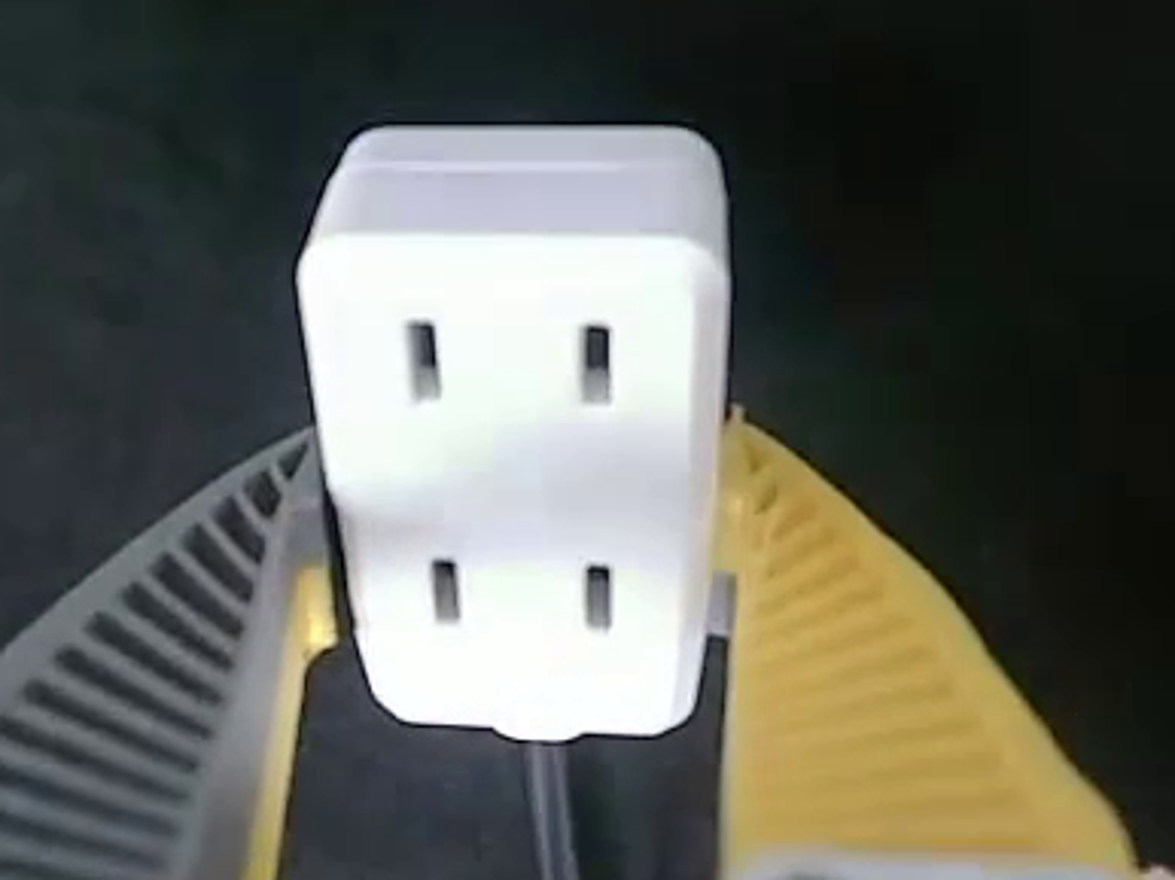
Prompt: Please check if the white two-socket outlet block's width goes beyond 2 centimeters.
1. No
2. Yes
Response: 2

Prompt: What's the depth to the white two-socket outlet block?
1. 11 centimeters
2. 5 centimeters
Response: 1

